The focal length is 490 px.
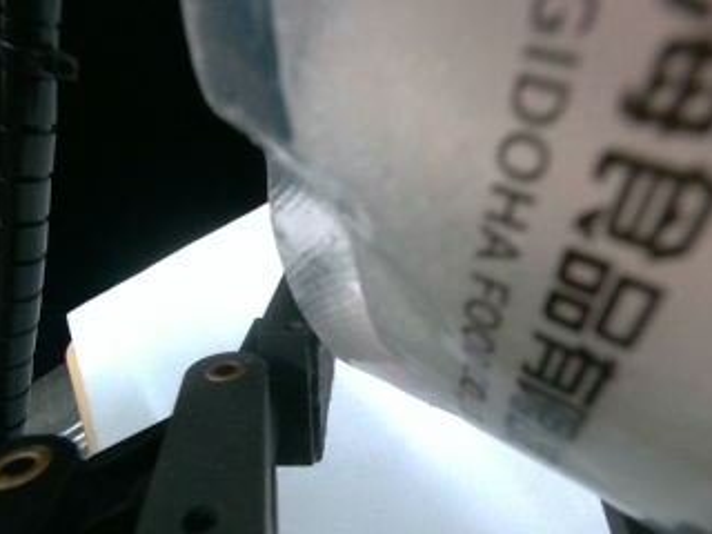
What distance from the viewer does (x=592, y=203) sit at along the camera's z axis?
0.040 metres

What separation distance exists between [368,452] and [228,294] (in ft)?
0.541

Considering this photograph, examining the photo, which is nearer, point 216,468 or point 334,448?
point 216,468

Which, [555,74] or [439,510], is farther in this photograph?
[439,510]

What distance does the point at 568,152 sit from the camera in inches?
1.55

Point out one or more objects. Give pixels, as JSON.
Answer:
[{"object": "pouch", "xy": [597, 243]}]

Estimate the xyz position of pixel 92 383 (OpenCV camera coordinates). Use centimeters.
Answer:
(-17.3, 7.7, 32.4)

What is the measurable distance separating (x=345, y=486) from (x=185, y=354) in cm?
14.5

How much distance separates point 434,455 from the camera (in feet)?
0.728

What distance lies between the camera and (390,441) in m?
0.233

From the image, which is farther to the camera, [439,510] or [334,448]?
[334,448]

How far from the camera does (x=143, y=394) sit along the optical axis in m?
0.300

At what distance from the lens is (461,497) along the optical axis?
0.674ft

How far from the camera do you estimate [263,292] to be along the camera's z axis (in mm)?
337

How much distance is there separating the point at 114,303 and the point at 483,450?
11.52 inches

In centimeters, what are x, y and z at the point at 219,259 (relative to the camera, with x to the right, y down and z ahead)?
(-10.6, -0.6, 38.1)

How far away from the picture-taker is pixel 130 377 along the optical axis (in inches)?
12.41
